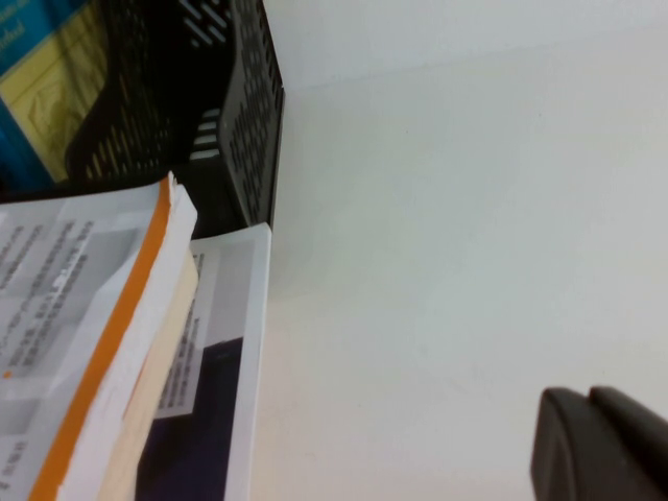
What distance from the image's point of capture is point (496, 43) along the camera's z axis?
0.56 m

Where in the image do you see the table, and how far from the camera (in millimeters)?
(438, 262), 374 millimeters

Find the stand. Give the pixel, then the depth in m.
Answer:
(252, 116), 0.415 m

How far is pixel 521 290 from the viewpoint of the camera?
347 millimetres

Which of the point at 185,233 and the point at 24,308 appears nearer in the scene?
the point at 24,308

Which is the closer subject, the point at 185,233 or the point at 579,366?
the point at 185,233

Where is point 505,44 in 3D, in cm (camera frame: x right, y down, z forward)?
(15.2, -19.3, 55.8)

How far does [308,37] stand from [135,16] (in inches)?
5.62

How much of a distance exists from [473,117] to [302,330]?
0.24m

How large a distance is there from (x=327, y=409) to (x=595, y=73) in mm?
363

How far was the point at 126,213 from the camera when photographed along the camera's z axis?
260 millimetres

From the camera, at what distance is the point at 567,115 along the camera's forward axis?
46.9cm

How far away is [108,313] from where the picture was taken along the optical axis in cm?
21.7

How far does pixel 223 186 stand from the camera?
33.7cm

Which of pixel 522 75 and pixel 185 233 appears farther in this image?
pixel 522 75

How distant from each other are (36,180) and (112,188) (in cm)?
10.6

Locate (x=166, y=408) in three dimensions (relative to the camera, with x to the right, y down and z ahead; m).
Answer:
(-0.070, 0.061, 0.270)

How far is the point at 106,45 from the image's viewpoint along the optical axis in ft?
1.66

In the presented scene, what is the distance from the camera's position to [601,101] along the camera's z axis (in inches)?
18.65
